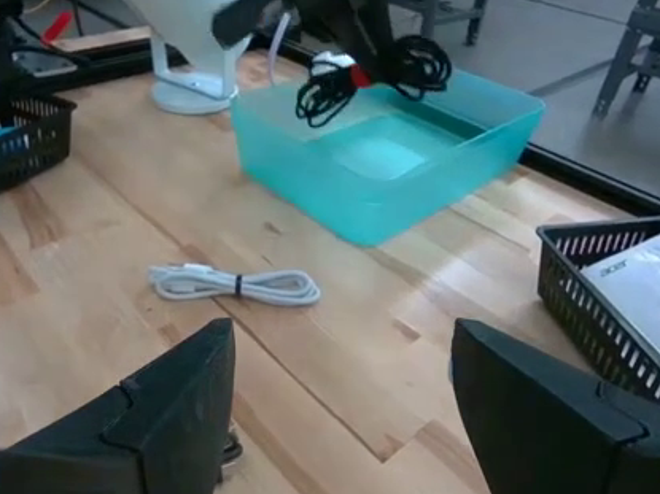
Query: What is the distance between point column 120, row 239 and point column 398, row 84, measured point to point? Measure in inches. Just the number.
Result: 10
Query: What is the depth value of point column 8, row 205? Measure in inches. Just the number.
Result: 16
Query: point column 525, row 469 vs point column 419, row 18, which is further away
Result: point column 419, row 18
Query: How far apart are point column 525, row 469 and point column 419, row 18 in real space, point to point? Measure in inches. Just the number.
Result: 150
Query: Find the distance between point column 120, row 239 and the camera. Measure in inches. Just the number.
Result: 16
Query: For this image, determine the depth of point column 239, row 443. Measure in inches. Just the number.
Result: 10
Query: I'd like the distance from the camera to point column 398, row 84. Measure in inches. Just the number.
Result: 16
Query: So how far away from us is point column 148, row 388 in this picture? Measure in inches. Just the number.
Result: 3
